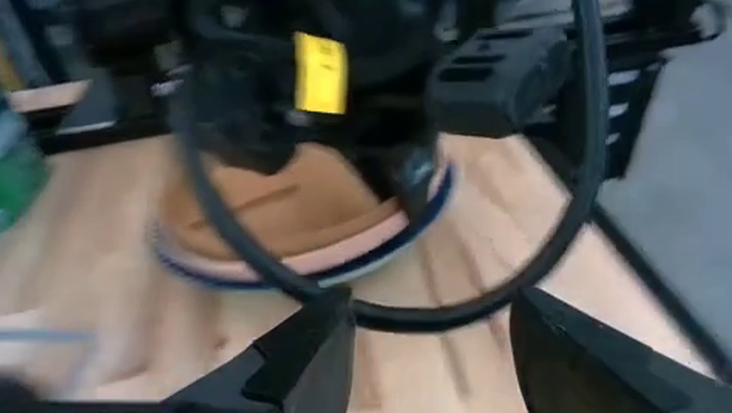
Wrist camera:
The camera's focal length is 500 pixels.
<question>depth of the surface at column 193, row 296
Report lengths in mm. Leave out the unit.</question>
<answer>359</answer>
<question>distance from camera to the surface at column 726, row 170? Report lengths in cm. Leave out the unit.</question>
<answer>143.8</answer>
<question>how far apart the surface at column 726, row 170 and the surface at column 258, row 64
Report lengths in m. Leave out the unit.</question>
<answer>1.664</answer>
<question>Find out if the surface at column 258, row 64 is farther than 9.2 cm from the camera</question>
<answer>yes</answer>
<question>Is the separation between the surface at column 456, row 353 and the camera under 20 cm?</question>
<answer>no</answer>
